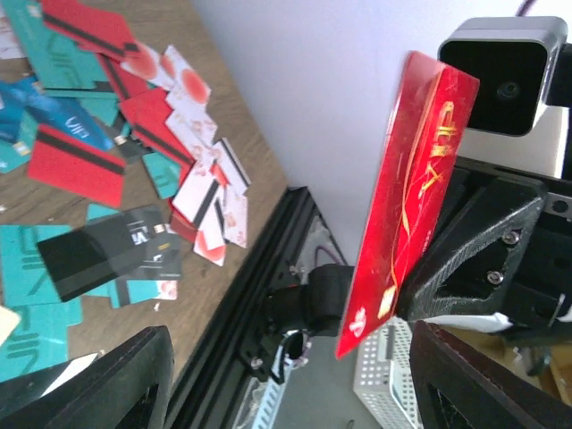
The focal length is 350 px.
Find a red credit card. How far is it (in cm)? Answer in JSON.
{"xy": [438, 94], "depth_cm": 9.6}
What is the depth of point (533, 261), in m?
0.17
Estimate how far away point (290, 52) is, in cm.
61.3
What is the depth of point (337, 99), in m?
0.64
